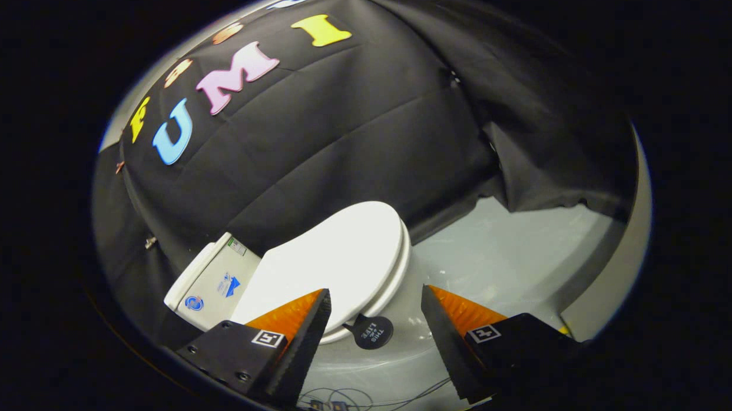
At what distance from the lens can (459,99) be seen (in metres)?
0.625

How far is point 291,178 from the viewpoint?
2.226ft

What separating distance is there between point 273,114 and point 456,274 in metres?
0.929

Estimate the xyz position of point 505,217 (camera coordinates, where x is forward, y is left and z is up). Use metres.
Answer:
(0.654, -0.581, -0.052)

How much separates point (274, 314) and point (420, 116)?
0.773 metres

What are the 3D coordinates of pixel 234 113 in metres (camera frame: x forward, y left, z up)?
(0.538, 0.516, 0.414)

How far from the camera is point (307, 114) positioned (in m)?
0.595

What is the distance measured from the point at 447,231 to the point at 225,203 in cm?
97.9

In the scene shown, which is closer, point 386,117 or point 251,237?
point 386,117

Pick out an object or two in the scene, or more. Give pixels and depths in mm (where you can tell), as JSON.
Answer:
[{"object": "cistern", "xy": [214, 280]}, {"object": "white toilet lid", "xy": [340, 262]}, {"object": "pale floor", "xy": [511, 256], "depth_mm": 499}]

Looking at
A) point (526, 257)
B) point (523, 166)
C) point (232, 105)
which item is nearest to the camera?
point (526, 257)

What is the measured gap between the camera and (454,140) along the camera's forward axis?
705 millimetres

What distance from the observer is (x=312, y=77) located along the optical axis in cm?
53.3

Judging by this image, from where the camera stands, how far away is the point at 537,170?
22.14 inches

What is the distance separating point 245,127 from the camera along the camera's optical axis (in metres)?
0.573

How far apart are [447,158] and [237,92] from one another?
93.2 centimetres

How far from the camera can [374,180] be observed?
0.727 meters

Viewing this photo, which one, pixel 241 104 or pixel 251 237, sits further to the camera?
pixel 251 237
